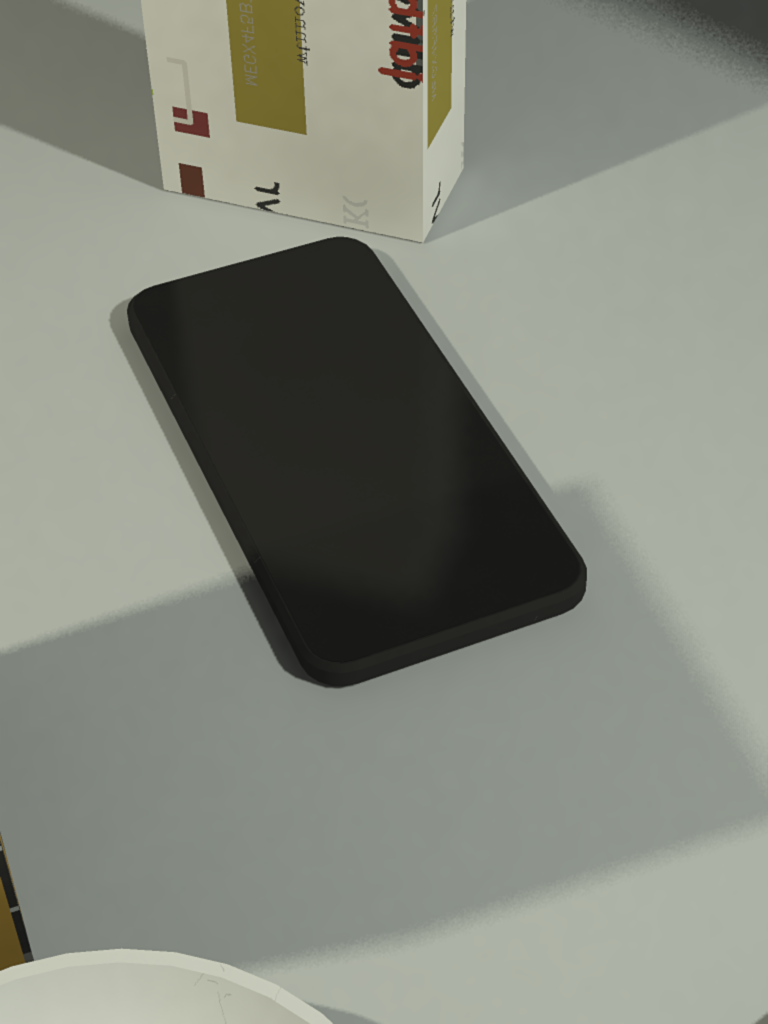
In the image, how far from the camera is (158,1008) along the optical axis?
14.44 inches

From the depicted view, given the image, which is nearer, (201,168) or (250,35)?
(250,35)

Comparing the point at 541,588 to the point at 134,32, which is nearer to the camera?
the point at 541,588

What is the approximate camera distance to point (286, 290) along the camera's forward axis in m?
0.54

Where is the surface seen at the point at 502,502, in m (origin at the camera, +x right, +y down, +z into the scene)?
(0.030, -0.002, 0.477)

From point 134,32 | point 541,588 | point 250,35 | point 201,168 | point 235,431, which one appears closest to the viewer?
point 541,588

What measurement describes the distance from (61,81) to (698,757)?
1.097 ft

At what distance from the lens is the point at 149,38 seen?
54.5 centimetres

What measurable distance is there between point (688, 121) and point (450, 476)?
0.19m

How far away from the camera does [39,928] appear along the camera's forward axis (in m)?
0.40

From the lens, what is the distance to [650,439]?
0.50 meters

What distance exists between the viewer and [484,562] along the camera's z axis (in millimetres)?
462

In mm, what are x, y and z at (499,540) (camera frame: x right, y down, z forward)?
(29, 7, 467)

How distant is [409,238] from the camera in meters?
0.56

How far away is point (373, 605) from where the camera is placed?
45.3 cm

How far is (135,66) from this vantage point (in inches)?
24.95

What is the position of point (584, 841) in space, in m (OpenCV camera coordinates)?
(0.044, 0.073, 0.415)

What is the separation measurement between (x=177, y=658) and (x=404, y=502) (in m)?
0.07

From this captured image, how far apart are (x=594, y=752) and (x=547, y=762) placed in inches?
0.44

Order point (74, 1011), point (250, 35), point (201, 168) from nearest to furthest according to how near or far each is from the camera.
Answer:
point (74, 1011) → point (250, 35) → point (201, 168)

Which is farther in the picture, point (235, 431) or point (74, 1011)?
point (235, 431)

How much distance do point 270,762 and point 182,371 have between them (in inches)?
5.10

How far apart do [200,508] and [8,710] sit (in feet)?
0.25
